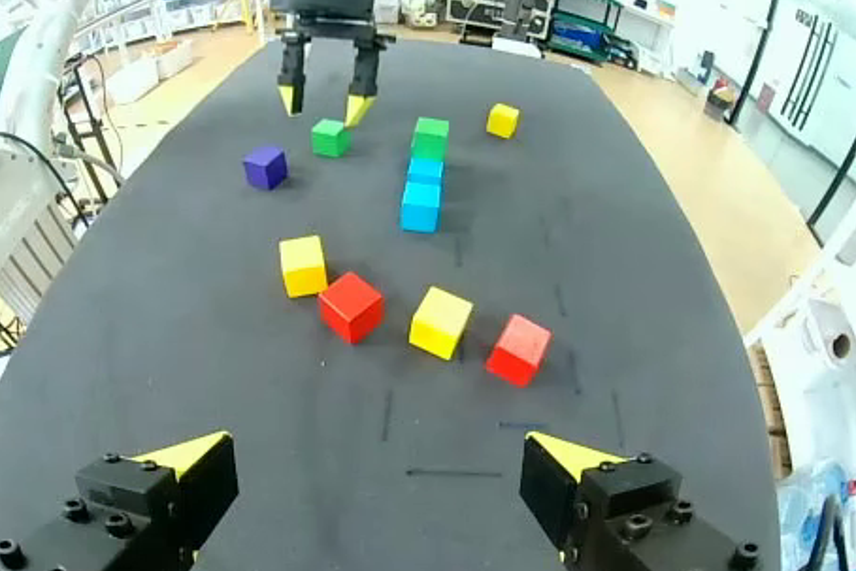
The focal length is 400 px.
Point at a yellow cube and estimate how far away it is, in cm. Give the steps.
Location: (442, 317)
Opposite edges: (426, 348), (452, 294)
Apparent span = sqrt((452 - 426)**2 + (348 - 294)**2) = 60 px
Physical span ~ 3.9 cm
Depth = focal length * physical span / apparent span = 400 * 3.9 / 60 = 26.0 cm
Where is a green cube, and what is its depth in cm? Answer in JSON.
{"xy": [428, 144], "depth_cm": 34.1}
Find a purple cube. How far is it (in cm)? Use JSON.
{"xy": [264, 166], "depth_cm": 34.4}
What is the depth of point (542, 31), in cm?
299.6
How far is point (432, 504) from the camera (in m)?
0.205
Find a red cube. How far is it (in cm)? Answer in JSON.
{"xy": [521, 349], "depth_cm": 23.5}
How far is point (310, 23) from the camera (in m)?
0.325
